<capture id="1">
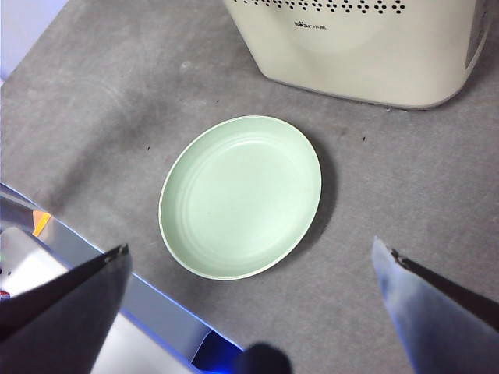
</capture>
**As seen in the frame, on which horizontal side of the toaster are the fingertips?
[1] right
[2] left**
2

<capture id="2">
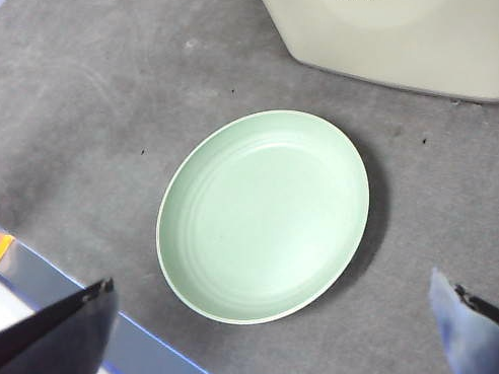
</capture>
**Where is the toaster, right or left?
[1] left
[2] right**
2

